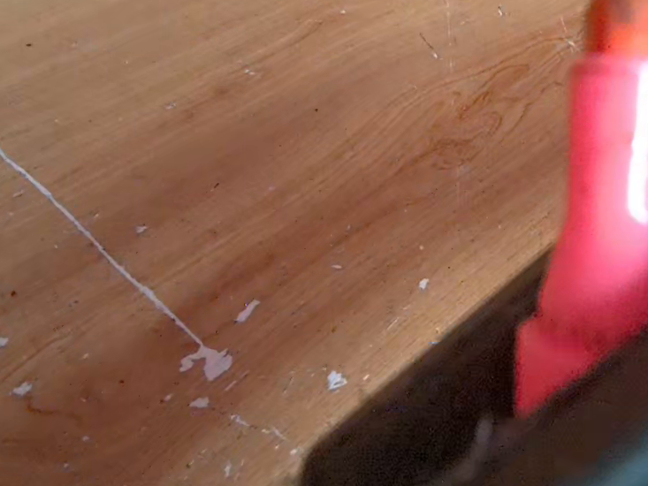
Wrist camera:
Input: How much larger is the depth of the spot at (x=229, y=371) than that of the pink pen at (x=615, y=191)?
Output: 7.8 in
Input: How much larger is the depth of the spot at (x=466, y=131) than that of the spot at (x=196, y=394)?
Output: 1.7 in
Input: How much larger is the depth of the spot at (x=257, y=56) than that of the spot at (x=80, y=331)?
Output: 2.0 in
